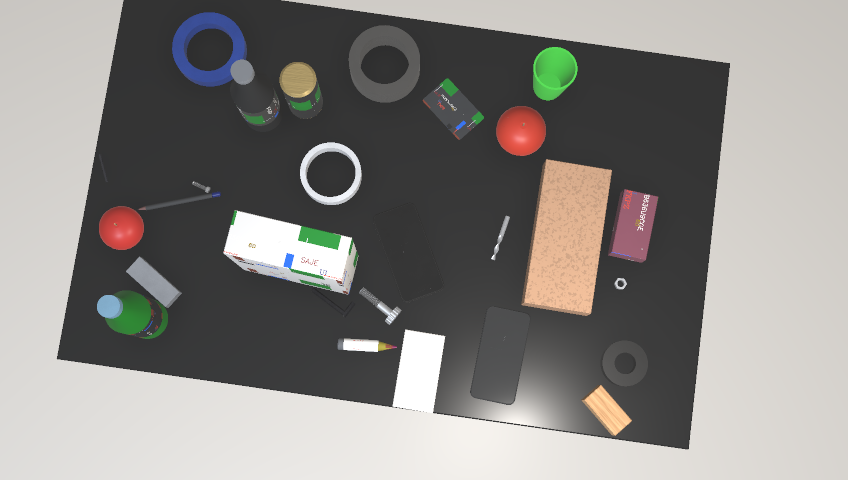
The photo places the bolt @ (381, 306) at a depth of 1.72 metres.
In camera coordinates, pixel (357, 87) has a depth of 1.77 metres.
The bottle @ (133, 314) appears at a camera distance of 1.57 metres.
Along the camera's viewing axis, pixel (238, 440) is 2.35 metres out.
In this image, the depth of the can @ (301, 90) is roughly 1.65 metres.
In this image, the depth of pixel (437, 96) is roughly 1.79 metres.
